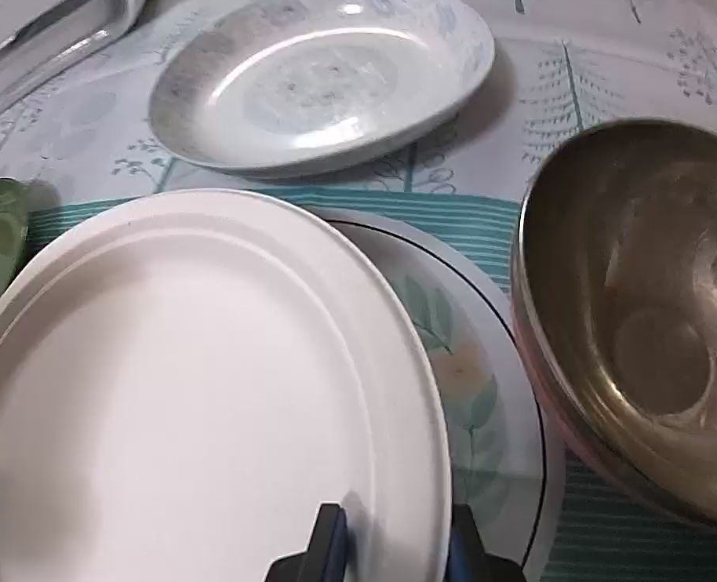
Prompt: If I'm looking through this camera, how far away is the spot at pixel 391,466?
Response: 0.118 metres

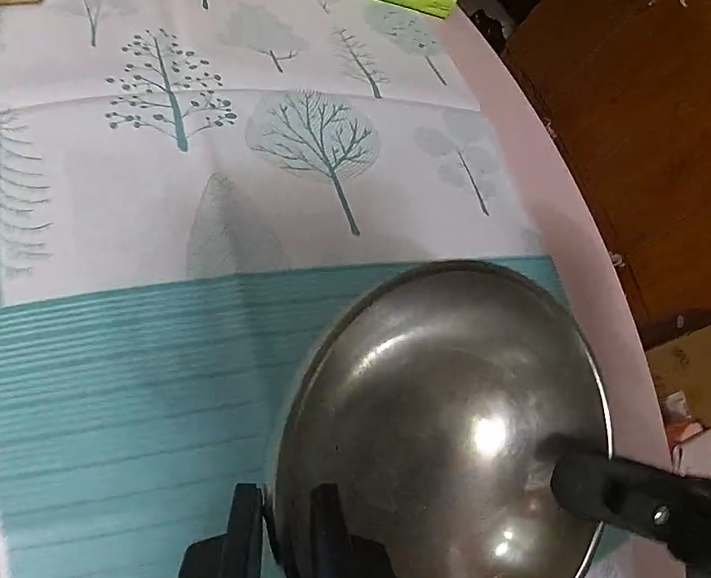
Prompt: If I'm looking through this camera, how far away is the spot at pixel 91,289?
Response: 0.231 metres

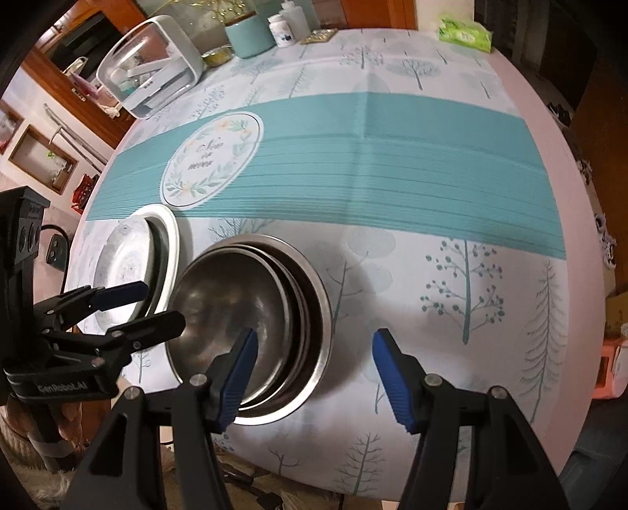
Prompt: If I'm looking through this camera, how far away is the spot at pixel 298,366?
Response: 0.142 metres

